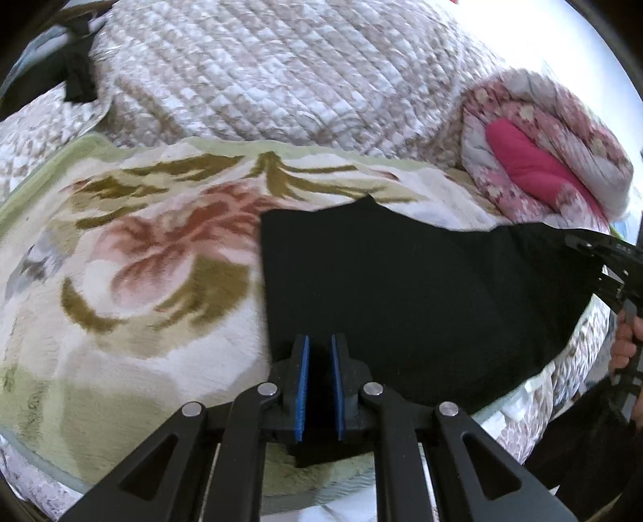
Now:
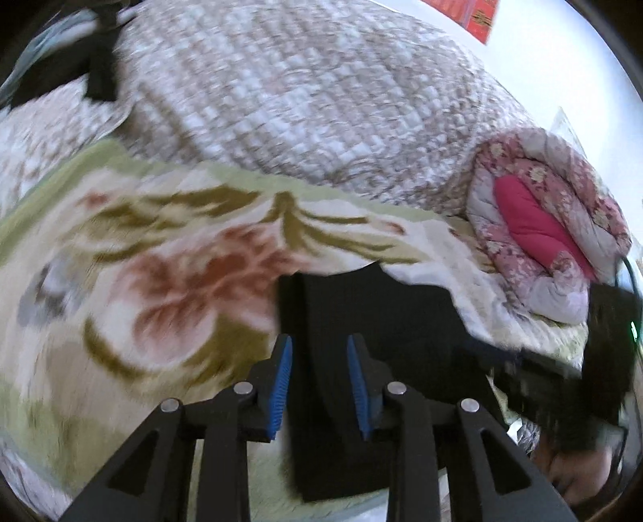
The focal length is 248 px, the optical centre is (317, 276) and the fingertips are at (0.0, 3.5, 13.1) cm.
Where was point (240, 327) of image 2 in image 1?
[217, 263]
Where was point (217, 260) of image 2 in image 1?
[198, 211]
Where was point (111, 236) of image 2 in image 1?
[93, 207]
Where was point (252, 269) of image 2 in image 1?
[234, 212]
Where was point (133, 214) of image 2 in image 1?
[115, 186]
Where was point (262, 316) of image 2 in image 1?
[242, 250]
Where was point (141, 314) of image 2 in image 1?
[121, 271]
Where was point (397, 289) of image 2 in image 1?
[393, 217]
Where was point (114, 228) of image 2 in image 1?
[97, 200]
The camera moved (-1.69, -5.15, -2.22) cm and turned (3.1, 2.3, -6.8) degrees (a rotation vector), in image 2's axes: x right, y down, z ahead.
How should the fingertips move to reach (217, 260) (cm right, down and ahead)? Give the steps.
In image 1: (198, 211)
Lens distortion: too large to triangulate
Depth by eye ≈ 24.6 cm
Right of the camera ≈ -10.6 cm
Down from the camera ≈ -1.6 cm
From the fingertips = (right, down, depth) - fingertips = (-10.6, -1.6, 24.6) - (0.0, 3.5, 13.1) = (-10.6, -5.1, 11.5) cm
If I closed now, would that point be between the fingertips? no
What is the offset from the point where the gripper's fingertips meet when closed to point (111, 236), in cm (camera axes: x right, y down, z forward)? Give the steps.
In image 1: (93, 207)
Lens distortion: too large to triangulate
Depth by eye ≈ 19.1 cm
Right of the camera ≈ -21.7 cm
Down from the camera ≈ -4.2 cm
From the fingertips = (right, down, depth) - fingertips = (-21.7, -4.2, 19.1) - (0.0, 3.5, 13.1) = (-21.7, -7.7, 6.0) cm
If I closed now, would that point be between the fingertips? no
